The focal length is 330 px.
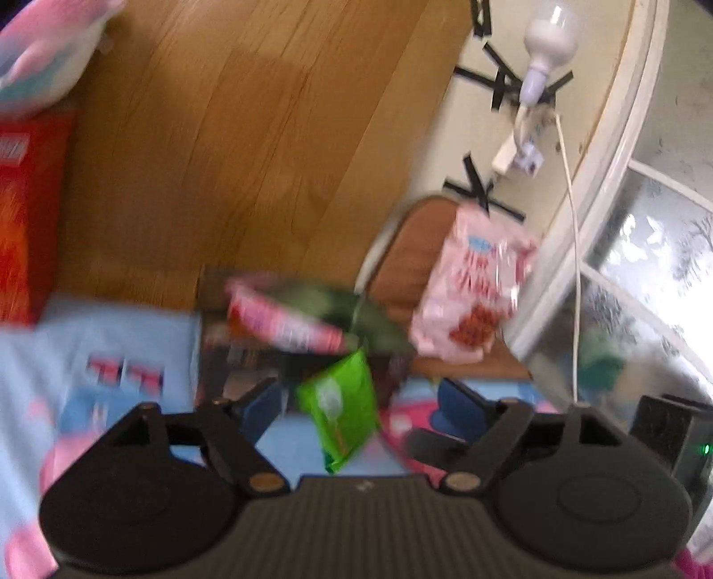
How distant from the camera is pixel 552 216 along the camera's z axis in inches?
23.91

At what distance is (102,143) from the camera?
228 millimetres

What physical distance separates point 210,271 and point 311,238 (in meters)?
0.153

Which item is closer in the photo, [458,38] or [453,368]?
[458,38]

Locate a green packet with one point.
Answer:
(342, 408)

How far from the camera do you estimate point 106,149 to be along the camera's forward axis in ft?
0.768

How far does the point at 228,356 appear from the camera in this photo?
214 mm

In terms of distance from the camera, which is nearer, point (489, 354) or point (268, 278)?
point (268, 278)

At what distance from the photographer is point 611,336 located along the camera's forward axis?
534mm

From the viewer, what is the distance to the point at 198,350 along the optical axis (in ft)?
0.704

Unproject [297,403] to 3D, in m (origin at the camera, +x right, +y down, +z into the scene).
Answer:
(-0.056, 0.082, 0.267)

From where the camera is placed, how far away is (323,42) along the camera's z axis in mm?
262

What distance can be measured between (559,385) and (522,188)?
16.57 inches

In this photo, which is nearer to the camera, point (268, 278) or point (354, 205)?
point (268, 278)

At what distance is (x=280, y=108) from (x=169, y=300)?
0.248 meters

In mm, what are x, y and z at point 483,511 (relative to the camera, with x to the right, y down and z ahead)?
(22, 38, 50)

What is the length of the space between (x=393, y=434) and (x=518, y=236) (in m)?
0.361

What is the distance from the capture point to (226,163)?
30.7 cm
